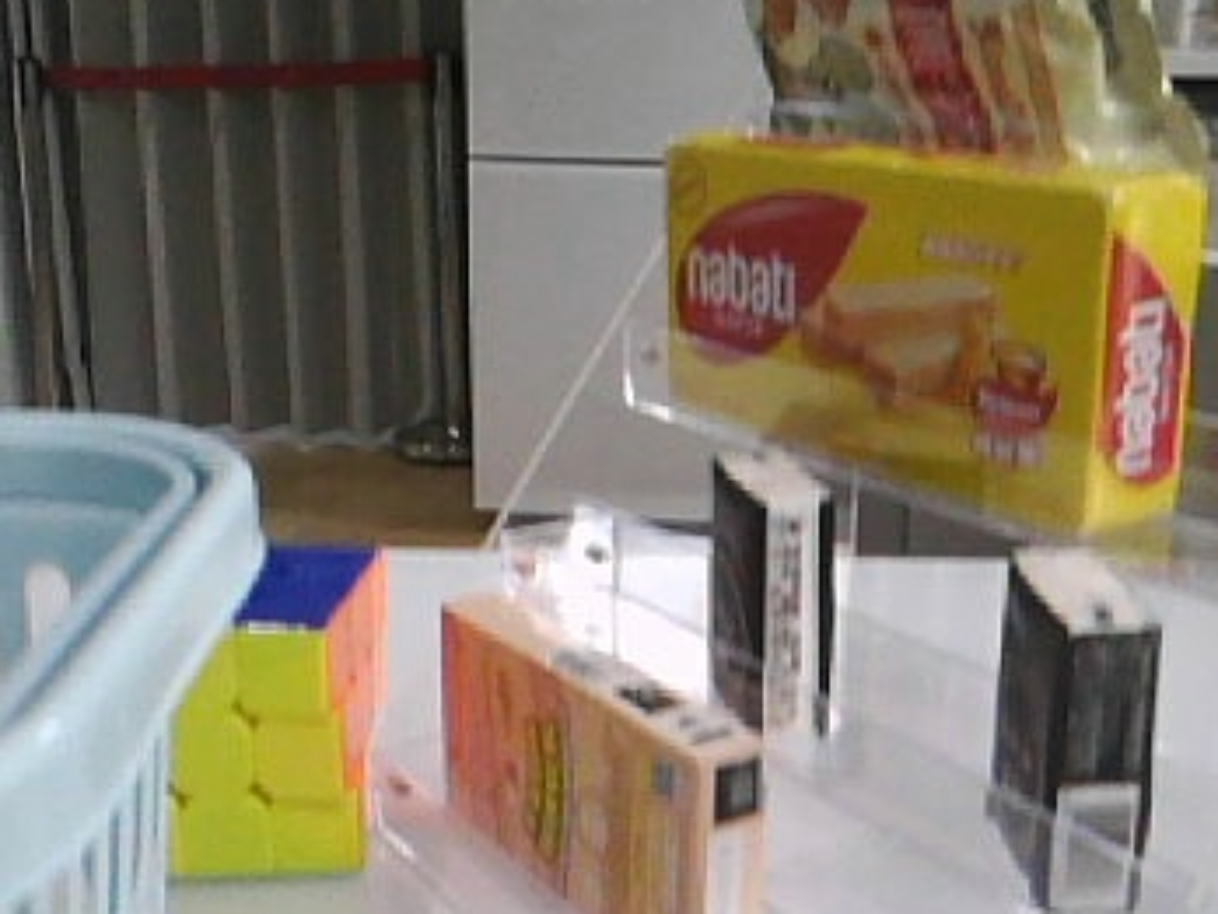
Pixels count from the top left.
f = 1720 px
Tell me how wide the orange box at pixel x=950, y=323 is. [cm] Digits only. 9
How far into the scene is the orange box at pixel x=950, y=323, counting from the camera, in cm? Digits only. 49
